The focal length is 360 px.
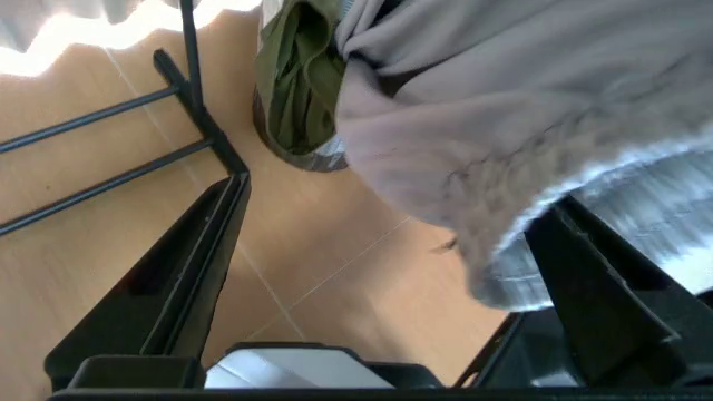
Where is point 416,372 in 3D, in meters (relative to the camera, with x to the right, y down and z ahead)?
(0.090, 0.253, 0.528)

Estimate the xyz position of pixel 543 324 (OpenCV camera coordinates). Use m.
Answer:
(0.176, 0.118, 0.339)

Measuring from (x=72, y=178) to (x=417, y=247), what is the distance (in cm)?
75.8

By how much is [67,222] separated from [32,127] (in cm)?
22.6

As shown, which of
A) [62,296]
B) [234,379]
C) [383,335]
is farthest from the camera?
[383,335]

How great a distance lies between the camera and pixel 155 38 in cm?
91.6

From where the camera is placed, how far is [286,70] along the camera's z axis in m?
0.462

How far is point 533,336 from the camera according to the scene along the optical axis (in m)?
0.330

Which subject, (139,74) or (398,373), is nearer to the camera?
(398,373)

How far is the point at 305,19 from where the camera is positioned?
0.428m

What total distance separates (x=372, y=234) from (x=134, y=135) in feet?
1.895

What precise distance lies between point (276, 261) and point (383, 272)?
0.811 feet

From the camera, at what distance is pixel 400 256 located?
88.5 centimetres

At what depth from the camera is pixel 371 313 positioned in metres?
0.806

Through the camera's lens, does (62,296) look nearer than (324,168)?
Yes

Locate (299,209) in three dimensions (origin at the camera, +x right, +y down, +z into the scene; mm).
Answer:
(-126, 28, 847)

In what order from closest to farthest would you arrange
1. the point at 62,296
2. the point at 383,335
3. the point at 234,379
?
the point at 234,379 → the point at 62,296 → the point at 383,335

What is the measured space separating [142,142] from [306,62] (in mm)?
551

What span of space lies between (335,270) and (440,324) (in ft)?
0.911

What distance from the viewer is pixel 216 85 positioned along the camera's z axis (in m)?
0.916

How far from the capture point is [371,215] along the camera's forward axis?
2.964 feet

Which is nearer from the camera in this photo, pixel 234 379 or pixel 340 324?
pixel 234 379

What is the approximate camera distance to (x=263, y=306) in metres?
0.739
